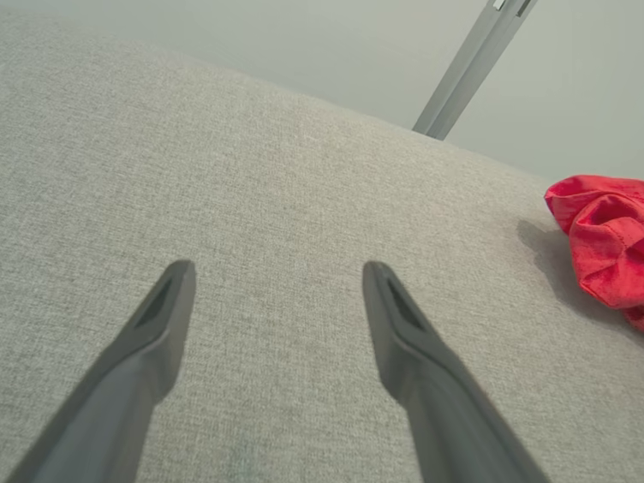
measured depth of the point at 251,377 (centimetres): 17
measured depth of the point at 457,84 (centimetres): 73
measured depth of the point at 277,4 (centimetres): 63
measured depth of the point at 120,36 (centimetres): 35
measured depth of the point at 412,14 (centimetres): 65
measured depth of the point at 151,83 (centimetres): 30
